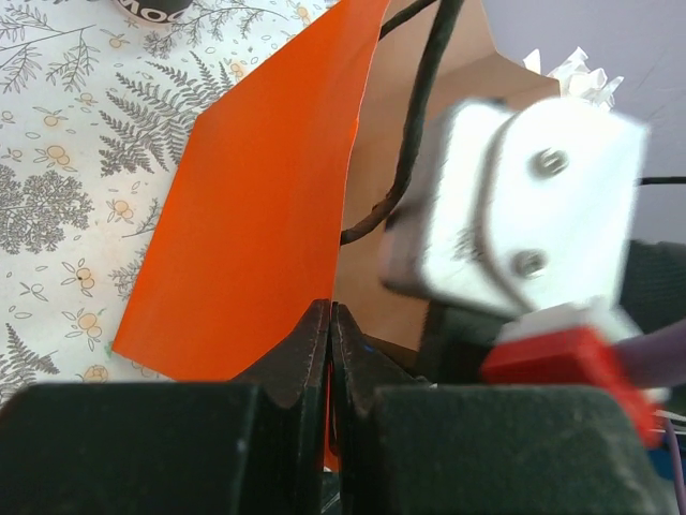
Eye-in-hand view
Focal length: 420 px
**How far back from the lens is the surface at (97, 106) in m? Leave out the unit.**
0.338

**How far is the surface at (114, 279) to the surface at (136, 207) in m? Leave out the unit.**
0.062

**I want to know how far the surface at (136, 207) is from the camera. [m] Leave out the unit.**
0.349

